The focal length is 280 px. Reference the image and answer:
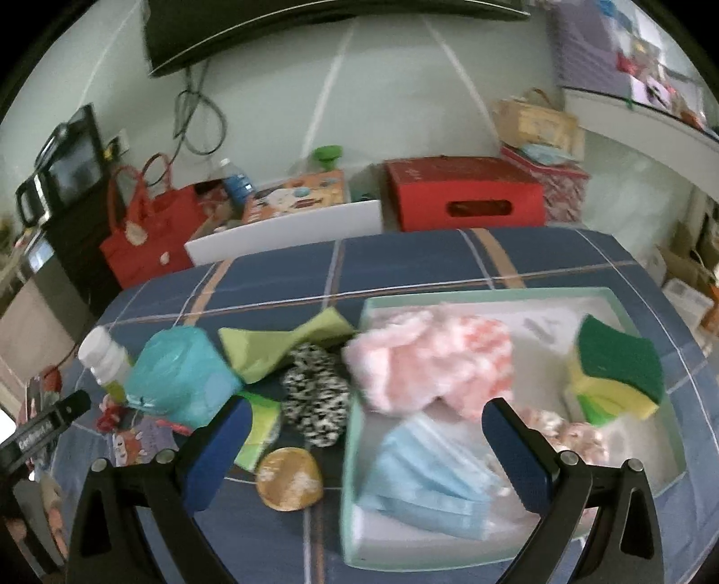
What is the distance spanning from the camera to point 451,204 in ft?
1.610

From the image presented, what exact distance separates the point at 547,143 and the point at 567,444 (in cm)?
73.9

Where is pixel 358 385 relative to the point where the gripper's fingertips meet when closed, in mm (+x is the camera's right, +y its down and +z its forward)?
(-5, 13, 69)

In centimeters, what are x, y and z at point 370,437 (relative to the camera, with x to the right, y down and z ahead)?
(0.5, 9.3, 20.0)

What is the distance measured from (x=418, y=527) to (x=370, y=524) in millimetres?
34

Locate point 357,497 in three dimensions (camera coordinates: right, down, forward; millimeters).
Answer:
(-4, 120, 155)

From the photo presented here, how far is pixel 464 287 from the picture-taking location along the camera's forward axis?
311mm

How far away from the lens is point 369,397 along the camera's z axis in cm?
19.4

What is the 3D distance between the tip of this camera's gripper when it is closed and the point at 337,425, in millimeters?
73

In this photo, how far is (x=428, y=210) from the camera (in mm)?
494

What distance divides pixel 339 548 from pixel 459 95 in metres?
0.880

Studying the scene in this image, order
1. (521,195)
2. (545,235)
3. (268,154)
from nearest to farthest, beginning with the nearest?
1. (545,235)
2. (521,195)
3. (268,154)

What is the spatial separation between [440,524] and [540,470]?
0.110m

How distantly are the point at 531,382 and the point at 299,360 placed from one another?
0.203 meters

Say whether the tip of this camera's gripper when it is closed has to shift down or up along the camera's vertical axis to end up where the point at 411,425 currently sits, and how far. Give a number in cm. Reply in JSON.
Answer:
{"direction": "down", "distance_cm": 3.9}

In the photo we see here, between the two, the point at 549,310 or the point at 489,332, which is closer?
the point at 489,332

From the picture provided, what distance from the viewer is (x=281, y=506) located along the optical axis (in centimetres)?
15.7

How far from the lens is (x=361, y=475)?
169 mm

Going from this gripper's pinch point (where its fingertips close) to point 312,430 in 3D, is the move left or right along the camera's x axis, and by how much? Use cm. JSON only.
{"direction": "left", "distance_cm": 3.8}

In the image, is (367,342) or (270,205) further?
(270,205)

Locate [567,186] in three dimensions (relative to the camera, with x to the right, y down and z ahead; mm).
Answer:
(507, -327, 494)

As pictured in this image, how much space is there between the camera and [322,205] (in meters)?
0.507

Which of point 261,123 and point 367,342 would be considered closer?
point 367,342

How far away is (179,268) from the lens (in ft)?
1.707

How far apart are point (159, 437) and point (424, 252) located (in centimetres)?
39.6

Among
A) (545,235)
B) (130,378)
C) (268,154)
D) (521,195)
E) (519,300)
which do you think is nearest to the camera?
(130,378)

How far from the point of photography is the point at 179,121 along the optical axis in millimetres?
502
